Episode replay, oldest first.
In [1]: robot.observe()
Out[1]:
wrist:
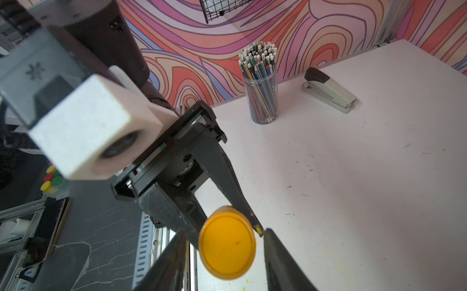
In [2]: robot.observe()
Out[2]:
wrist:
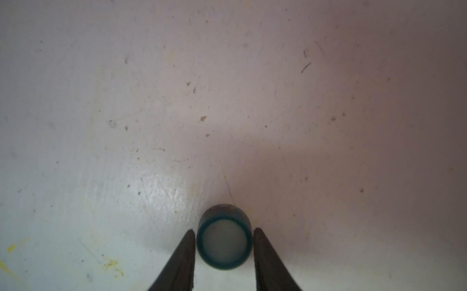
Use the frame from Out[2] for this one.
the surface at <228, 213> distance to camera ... 4 inches.
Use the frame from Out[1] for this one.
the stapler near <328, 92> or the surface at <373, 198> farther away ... The stapler near <328, 92>.
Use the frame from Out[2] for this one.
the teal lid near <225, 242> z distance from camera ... 4 inches.
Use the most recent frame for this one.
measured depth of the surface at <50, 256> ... 4 inches.
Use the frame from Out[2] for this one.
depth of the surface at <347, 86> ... 4 inches.
